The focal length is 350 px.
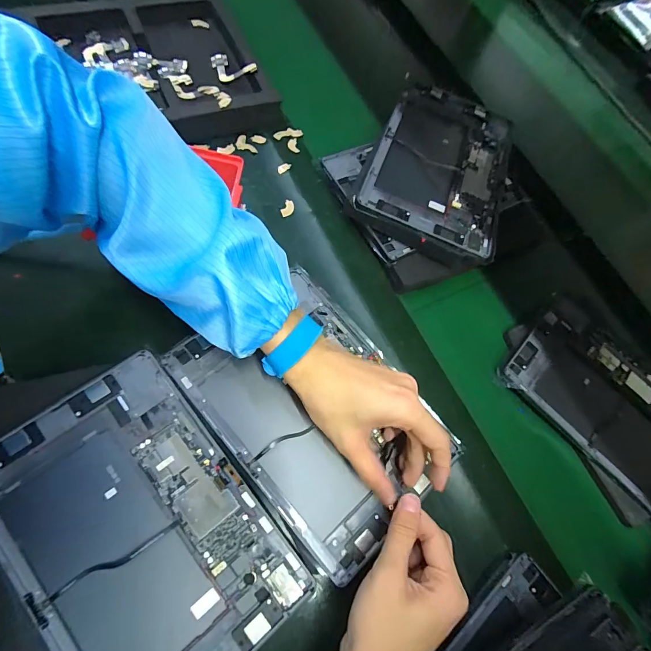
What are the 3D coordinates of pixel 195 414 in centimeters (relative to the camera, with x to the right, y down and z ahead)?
(-11.8, 8.1, 31.8)

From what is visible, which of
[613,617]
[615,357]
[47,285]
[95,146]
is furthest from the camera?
[615,357]

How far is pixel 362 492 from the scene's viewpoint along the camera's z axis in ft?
1.04

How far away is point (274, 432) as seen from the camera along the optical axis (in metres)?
0.32

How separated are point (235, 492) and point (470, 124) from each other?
1.776 feet

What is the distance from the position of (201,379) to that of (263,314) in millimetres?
122

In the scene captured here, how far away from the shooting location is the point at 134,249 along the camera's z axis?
0.25m

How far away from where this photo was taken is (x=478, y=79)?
38.62 inches

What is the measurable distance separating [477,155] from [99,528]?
57.6 cm

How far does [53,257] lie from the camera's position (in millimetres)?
388

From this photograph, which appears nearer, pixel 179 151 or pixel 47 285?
pixel 179 151

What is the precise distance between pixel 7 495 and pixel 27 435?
4.6 centimetres

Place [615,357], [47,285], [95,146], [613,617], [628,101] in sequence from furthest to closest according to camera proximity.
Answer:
1. [628,101]
2. [615,357]
3. [47,285]
4. [613,617]
5. [95,146]

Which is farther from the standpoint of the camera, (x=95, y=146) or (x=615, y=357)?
(x=615, y=357)

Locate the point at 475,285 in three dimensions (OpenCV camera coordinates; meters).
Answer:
(0.199, -0.052, 0.464)

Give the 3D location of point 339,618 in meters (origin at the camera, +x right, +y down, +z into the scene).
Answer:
(0.013, 0.258, 0.297)

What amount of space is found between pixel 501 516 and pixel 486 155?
44.0 cm

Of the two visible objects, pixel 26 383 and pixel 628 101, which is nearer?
pixel 26 383

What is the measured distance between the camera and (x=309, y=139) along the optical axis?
49.8 cm

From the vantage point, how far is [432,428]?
0.26 metres

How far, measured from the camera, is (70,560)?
26.6 centimetres

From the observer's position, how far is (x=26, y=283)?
373mm

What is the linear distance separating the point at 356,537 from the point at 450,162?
0.45 meters
